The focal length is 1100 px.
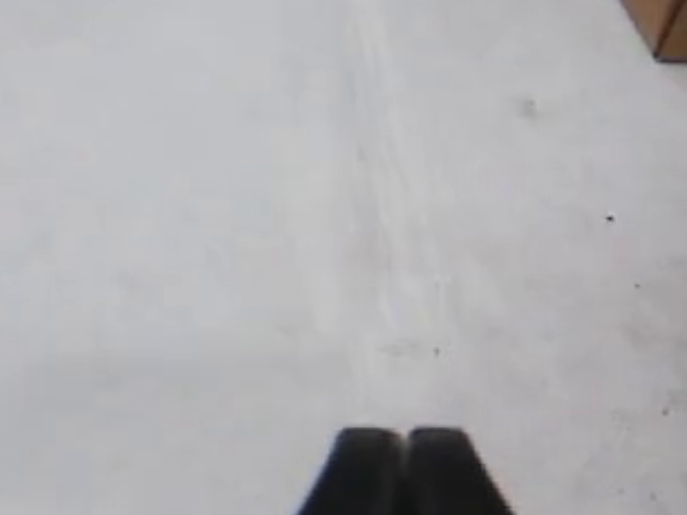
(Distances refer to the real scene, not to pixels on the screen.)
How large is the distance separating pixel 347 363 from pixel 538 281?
65mm

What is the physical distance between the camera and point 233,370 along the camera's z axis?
0.28 meters

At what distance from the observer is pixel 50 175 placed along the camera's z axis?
1.036ft

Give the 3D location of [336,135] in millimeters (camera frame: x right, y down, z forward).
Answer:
(-2, -38, 345)

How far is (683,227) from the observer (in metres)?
0.34

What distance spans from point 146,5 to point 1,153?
90mm

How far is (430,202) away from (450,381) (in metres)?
0.07

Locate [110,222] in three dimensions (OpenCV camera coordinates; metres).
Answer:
(-0.064, -0.010, 0.306)

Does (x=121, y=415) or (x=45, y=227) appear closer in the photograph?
(x=121, y=415)

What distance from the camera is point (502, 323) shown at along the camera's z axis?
0.30m

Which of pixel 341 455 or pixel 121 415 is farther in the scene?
pixel 121 415

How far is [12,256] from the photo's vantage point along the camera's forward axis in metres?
0.29

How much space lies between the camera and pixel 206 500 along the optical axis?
24.9cm

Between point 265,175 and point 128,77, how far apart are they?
0.202ft

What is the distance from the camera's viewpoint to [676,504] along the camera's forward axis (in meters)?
0.26

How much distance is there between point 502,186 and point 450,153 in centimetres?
2.0

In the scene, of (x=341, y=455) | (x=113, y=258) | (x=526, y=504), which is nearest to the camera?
(x=341, y=455)

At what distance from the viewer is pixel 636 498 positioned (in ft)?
0.86

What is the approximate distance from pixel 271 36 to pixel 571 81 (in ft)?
0.35

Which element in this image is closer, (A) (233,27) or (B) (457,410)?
(B) (457,410)

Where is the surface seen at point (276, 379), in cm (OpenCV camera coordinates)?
(-1.6, 3.0, 27.5)

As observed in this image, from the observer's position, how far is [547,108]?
370mm

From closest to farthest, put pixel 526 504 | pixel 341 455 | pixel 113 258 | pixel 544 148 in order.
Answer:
pixel 341 455 → pixel 526 504 → pixel 113 258 → pixel 544 148
